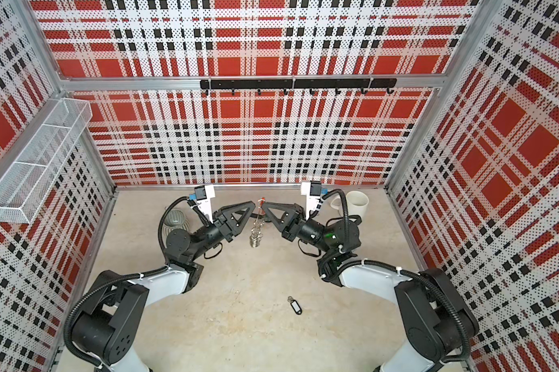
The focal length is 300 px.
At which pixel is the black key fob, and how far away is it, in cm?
(293, 303), 90.9 cm
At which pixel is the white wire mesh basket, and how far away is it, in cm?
(64, 127), 82.2 cm
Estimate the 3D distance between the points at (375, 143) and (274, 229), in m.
0.68
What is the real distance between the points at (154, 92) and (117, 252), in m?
0.56
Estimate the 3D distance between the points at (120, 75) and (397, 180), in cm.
110.4
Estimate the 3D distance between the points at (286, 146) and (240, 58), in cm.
38.6
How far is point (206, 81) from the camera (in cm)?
90.2
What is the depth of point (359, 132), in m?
1.10
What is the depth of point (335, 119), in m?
1.06
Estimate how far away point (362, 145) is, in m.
1.14
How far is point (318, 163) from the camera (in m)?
1.23
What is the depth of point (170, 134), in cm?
110.8
